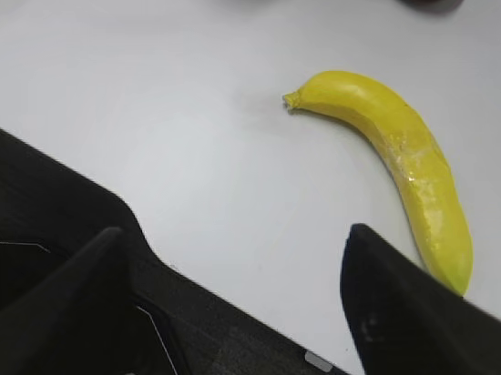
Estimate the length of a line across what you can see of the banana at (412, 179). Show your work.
Physical span ≈ 15.3 cm
Endpoints: (319, 73), (473, 249)
Span in pixels = √((473 − 319)² + (249 − 73)²) = 234 px
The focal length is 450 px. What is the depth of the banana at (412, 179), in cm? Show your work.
Depth = focal length × physical span ÷ span in pixels = 450 × 15.3 ÷ 234 = 29.4 cm
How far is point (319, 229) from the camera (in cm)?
30.9
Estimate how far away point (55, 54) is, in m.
0.35
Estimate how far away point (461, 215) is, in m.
0.29
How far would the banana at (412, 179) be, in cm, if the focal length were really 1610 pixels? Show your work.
Depth = focal length × physical span ÷ span in pixels = 1610 × 15.3 ÷ 234 = 105.3 cm
